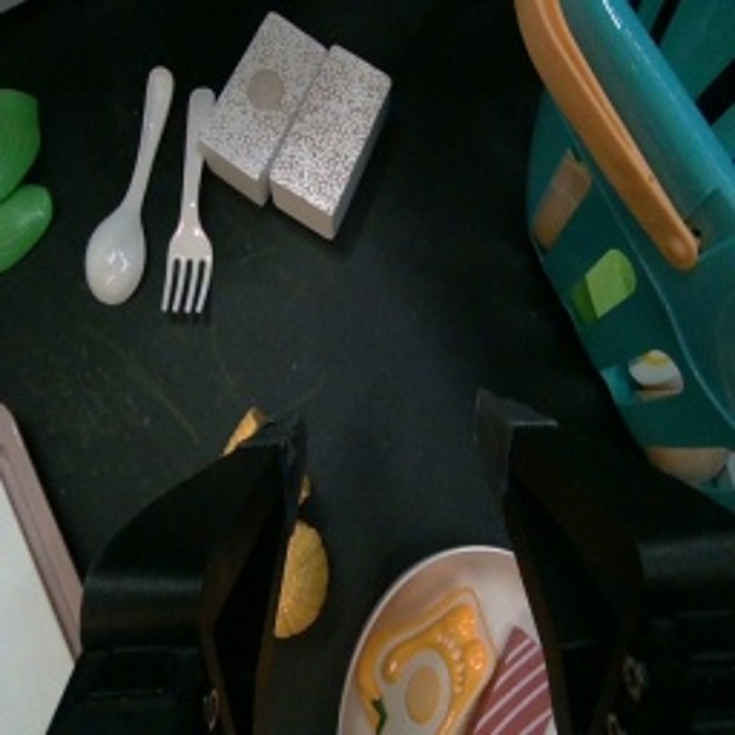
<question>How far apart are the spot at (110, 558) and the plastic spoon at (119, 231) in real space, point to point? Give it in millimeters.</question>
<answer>193 mm</answer>
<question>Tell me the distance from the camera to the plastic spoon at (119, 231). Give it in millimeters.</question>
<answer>230 mm</answer>
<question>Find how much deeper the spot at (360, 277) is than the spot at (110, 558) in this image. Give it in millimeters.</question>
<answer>169 mm</answer>
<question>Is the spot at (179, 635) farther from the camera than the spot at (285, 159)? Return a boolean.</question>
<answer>False</answer>
